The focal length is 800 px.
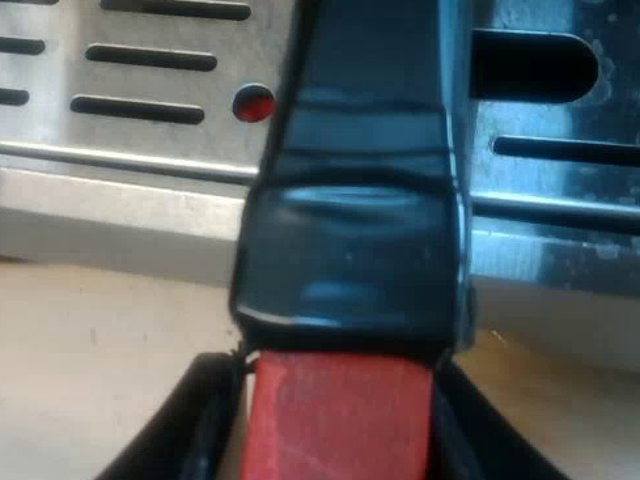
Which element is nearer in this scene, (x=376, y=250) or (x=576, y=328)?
(x=376, y=250)

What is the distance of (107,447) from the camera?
24.6 cm

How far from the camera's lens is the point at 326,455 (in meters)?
0.092

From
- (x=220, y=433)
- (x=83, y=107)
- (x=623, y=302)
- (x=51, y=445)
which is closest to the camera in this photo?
(x=220, y=433)

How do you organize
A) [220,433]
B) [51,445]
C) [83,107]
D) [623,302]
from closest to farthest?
[220,433] → [623,302] → [83,107] → [51,445]

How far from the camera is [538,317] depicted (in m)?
0.200

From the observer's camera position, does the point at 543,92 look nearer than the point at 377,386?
No

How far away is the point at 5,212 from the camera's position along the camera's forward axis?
0.211 m

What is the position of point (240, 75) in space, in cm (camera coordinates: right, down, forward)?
(-2.0, -4.1, 20.1)

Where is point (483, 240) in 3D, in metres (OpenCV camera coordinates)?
(0.037, 0.000, 0.184)

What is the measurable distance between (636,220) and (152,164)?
11.4 centimetres

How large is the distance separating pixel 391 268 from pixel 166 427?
0.105 ft

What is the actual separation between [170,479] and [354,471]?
2.3 centimetres

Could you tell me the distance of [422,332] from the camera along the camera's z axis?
0.094 m

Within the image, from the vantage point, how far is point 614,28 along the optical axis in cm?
19.2

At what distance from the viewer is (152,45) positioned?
20.7 cm

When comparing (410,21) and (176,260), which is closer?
(410,21)

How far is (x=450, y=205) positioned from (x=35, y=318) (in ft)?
0.657

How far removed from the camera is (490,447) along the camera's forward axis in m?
0.085

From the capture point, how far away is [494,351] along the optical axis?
9.51 inches

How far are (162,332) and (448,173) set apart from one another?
17.3 cm

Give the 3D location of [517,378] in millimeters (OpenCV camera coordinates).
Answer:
(58, 41, 238)

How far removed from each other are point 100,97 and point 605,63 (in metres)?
0.124
